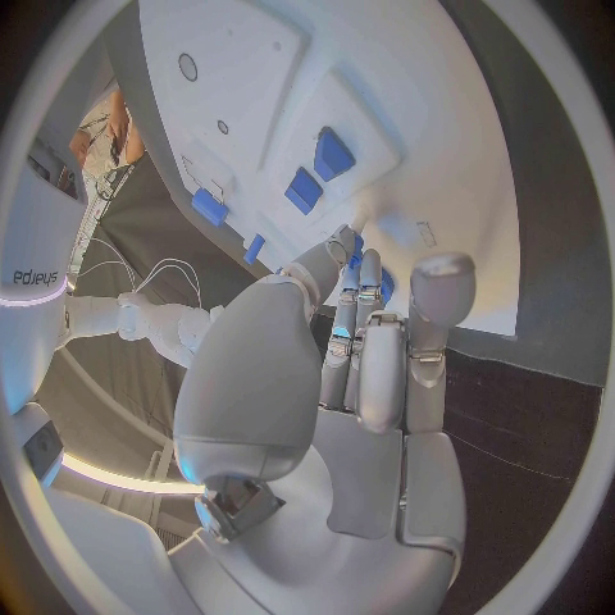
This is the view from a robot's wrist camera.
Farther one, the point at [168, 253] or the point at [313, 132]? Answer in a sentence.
I'd go with the point at [168, 253].
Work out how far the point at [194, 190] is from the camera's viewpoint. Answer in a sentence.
The point at [194, 190] sits about 28.5 centimeters away.
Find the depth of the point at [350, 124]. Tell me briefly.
Roughly 7.0 centimeters.
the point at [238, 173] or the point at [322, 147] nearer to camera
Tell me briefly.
Looks like the point at [322, 147].
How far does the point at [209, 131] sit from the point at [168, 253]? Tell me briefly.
About 119.6 centimeters apart.
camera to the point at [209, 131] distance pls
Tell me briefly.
Around 12.5 centimeters.
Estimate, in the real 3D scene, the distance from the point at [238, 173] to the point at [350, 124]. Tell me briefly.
approx 14.9 centimeters
